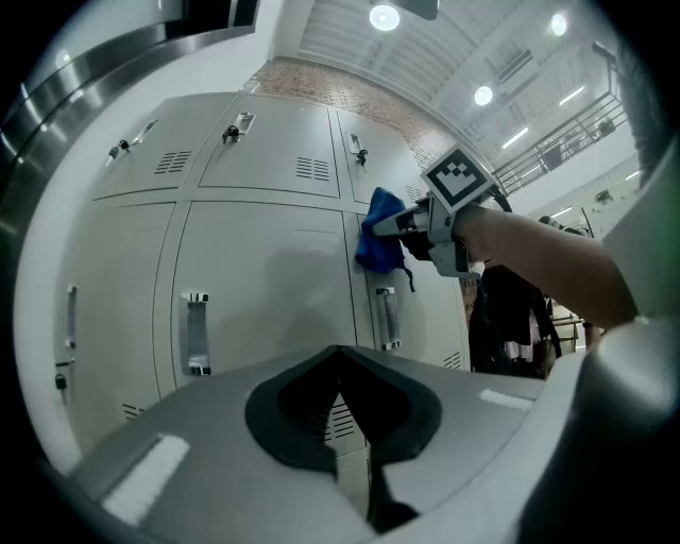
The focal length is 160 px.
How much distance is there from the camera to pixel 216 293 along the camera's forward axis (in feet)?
0.607

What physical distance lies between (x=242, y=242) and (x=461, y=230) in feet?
0.968

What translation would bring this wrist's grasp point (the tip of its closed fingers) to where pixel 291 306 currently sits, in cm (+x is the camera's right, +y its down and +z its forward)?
(-7.6, -0.2, 10.8)

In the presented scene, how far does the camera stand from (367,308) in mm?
258

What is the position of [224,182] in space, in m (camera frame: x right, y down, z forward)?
(-0.202, -0.155, 0.225)

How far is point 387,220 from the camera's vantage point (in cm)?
23.3

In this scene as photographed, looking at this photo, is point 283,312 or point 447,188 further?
point 283,312

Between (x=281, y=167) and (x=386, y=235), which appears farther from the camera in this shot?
(x=281, y=167)

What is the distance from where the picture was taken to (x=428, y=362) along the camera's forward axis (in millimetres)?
272

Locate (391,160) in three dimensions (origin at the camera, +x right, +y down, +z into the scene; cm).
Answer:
(15.6, -33.1, 41.7)

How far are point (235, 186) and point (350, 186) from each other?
22.5 centimetres

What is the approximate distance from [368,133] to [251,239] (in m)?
0.505

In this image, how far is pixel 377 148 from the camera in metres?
0.414

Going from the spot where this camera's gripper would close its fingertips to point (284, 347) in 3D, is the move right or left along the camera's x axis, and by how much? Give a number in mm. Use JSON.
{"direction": "left", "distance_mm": 84}

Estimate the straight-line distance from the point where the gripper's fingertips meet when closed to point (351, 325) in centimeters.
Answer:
13.6

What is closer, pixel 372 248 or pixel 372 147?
pixel 372 248

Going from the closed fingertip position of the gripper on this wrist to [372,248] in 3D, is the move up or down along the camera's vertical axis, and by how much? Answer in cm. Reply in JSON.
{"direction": "up", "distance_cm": 9.0}

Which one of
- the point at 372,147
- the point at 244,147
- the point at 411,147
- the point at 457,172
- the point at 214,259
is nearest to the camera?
the point at 457,172

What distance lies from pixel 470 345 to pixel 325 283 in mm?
992

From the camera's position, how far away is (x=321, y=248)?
0.258 meters

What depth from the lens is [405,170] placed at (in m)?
0.429

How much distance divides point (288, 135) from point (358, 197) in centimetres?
23.3

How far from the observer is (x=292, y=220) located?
0.830 feet

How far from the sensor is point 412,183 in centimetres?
42.1

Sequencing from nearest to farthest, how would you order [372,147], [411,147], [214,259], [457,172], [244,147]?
1. [457,172]
2. [214,259]
3. [244,147]
4. [372,147]
5. [411,147]

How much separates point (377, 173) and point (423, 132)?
2811 millimetres

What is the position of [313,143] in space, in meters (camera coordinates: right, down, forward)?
(-0.062, -0.304, 0.324)
